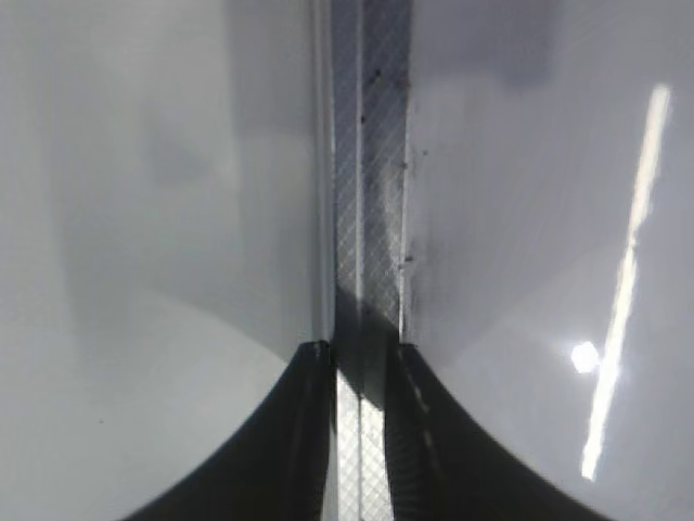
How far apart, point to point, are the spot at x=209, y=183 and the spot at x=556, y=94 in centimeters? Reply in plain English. I'd say 7.4 centimeters.
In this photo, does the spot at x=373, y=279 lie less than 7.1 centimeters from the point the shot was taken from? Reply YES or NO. NO.
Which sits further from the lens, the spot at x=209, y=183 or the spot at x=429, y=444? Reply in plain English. the spot at x=209, y=183
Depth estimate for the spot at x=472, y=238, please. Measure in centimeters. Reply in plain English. 11.8 centimeters.
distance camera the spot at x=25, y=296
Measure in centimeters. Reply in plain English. Depth: 10.6 centimeters.
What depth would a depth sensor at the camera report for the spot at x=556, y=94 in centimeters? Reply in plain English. The spot at x=556, y=94 sits about 11.3 centimeters away.
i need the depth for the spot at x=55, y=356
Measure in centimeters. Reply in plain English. Around 11.1 centimeters.
